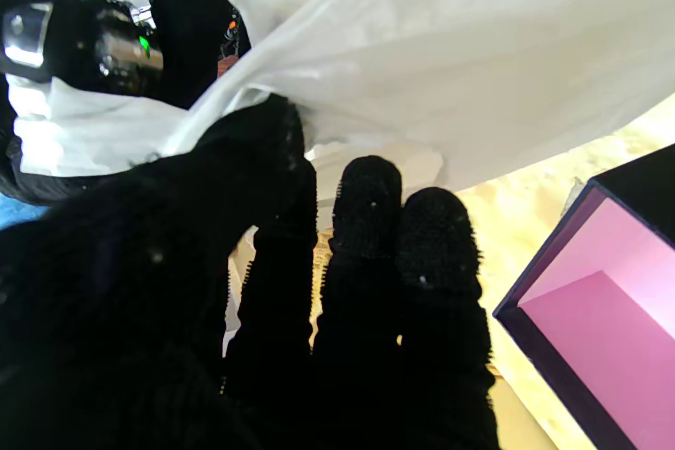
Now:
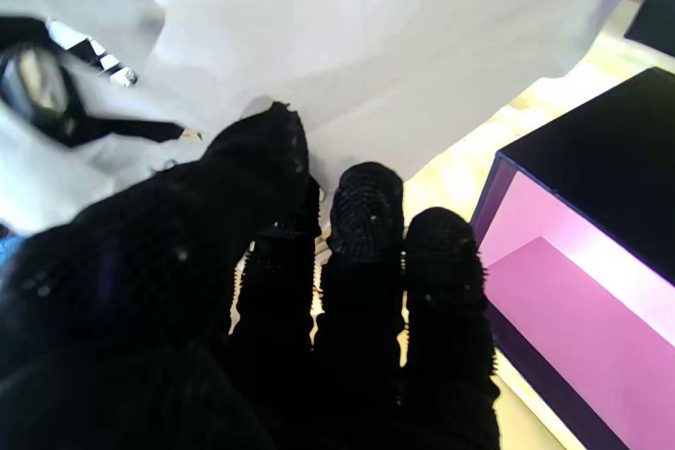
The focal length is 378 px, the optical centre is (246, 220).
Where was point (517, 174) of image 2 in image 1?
[605, 201]
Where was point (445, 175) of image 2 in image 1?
[501, 194]
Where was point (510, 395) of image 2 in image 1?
[536, 428]
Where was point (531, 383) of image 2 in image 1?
[580, 422]
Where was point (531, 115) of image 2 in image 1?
[614, 142]
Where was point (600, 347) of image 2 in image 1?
[658, 393]
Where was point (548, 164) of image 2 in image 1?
[648, 197]
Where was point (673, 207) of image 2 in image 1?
out of view
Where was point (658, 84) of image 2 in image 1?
out of view
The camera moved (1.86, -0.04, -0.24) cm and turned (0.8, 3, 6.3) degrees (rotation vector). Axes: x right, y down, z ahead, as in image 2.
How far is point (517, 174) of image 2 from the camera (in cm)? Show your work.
Match in image 1: (605, 201)
Lens distortion: small
With the camera's turn undone = (605, 201) rotated by (-0.8, -3, -6.3) degrees = (565, 171)
Shift in x = 565 - 517 = 48 px
Pixels from centre = 565 - 246 = 319 px
Depth = (focal length * move right - pixels from centre * move ahead) / shift = (378 * 1.86 - 319 * (-0.24)) / 48 = (703.08 - (-76.56)) / 48 = 779.64 / 48 = 16.2 cm
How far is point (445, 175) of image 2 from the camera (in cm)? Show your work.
Match in image 1: (501, 194)
Lens distortion: small
With the camera's turn undone = (501, 194) rotated by (-0.8, -3, -6.3) degrees = (469, 174)
Shift in x = 469 - 445 = 24 px
Pixels from centre = 469 - 246 = 223 px
Depth = (focal length * move right - pixels from centre * move ahead) / shift = (378 * 1.86 - 223 * (-0.24)) / 24 = (703.08 - (-53.52)) / 24 = 756.6 / 24 = 31.5 cm
